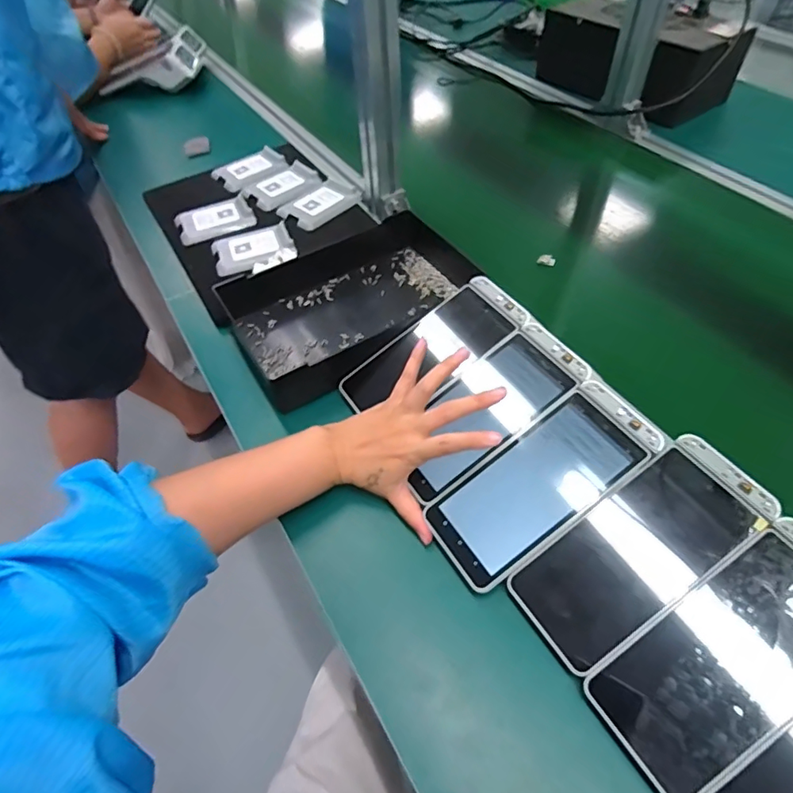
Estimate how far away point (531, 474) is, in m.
0.402
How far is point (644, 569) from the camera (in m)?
0.362
